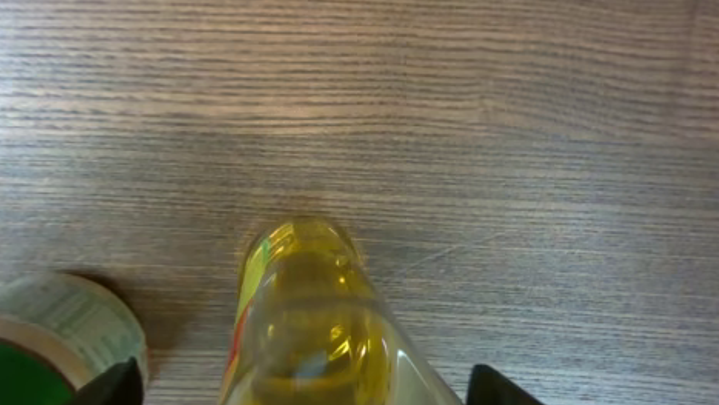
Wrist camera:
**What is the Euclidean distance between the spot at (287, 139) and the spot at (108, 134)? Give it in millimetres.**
~65 mm

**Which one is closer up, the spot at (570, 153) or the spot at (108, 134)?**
the spot at (108, 134)

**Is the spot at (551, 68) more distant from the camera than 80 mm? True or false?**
true

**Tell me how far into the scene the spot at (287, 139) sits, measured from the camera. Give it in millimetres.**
~182 mm

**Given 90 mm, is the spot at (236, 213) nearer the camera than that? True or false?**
false

